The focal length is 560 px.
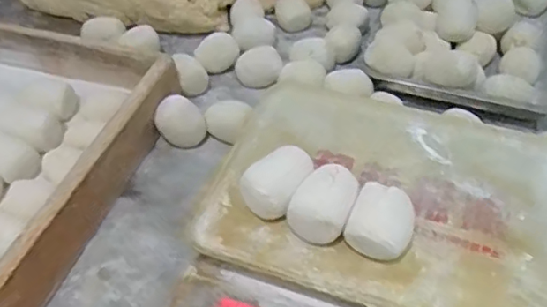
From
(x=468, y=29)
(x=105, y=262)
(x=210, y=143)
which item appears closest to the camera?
(x=105, y=262)

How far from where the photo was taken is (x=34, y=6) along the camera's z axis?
887mm

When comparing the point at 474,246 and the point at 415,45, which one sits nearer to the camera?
the point at 474,246

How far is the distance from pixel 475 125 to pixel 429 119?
4.6 centimetres

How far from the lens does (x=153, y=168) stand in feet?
2.15

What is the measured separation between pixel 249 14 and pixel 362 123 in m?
0.32

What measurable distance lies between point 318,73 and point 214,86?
145 mm

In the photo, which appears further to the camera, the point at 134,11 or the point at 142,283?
the point at 134,11

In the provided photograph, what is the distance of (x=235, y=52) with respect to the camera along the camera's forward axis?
76.6 centimetres

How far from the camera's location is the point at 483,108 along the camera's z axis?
2.313 ft

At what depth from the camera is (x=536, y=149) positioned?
530mm

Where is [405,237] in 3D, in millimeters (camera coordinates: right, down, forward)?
(104, 66, 436)

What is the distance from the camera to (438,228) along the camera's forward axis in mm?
469

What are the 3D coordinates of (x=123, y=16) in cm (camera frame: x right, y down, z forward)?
(-22.1, -20.3, 82.1)

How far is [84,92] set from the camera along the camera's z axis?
721 mm

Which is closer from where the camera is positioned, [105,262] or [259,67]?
[105,262]

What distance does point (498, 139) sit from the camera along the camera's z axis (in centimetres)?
54.3

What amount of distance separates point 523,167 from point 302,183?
21.7 cm

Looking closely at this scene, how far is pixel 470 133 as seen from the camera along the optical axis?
21.77 inches

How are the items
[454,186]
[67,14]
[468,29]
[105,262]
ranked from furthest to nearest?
1. [67,14]
2. [468,29]
3. [105,262]
4. [454,186]

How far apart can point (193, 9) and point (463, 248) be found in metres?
0.53

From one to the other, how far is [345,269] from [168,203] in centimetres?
25.0

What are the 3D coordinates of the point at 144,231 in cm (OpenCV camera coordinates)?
(-13.7, 8.3, 58.8)
